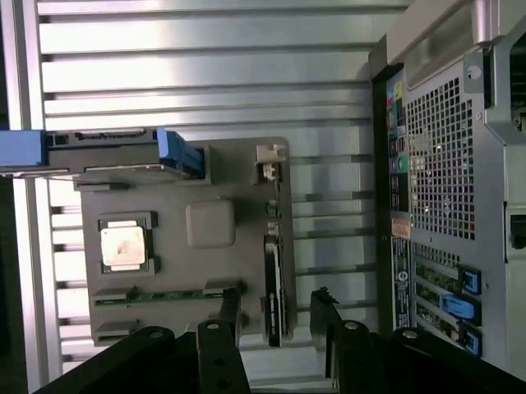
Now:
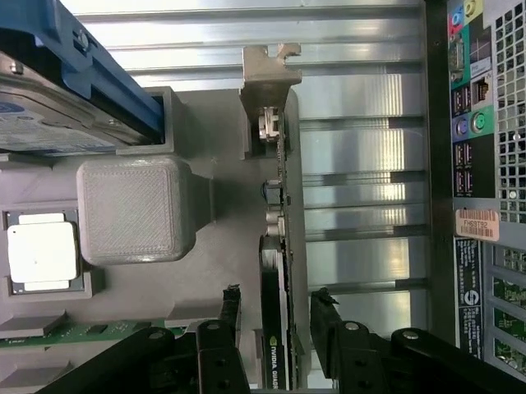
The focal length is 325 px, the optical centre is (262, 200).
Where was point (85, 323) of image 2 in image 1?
[148, 293]
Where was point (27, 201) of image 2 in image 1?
[110, 212]
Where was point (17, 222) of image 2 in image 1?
[107, 226]
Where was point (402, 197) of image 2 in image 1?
[359, 209]
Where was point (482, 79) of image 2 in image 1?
[402, 137]
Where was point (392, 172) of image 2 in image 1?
[352, 192]
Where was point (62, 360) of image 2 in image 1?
[132, 318]
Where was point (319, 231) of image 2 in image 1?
[303, 232]
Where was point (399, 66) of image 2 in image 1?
[356, 121]
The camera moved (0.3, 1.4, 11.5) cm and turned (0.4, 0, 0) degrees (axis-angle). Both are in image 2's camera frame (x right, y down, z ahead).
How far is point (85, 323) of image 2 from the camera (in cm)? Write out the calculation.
Match in image 1: (148, 293)
Lens distortion: small
Corrected for the turn = (148, 293) rotated by (-0.4, 0, 0) degrees = (148, 295)
Disparity in x = 148 - 85 = 63 px
Pixels from centre = 148 - 262 = -114 px
Depth = (focal length * move right - pixels from centre * move ahead) / disparity = (325 * 0.3 - (-114) * 11.5) / 63 = (97.5 - (-1311)) / 63 = 1408.5 / 63 = 22.4 cm
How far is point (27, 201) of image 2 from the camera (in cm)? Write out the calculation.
Match in image 1: (110, 212)
Lens distortion: small
Corrected for the turn = (110, 212) rotated by (-0.4, 0, 0) degrees = (110, 214)
Disparity in x = 110 - 27 = 83 px
Pixels from centre = 110 - 262 = -152 px
Depth = (focal length * move right - pixels from centre * move ahead) / disparity = (325 * 0.3 - (-152) * 11.5) / 83 = (97.5 - (-1748)) / 83 = 1845.5 / 83 = 22.2 cm
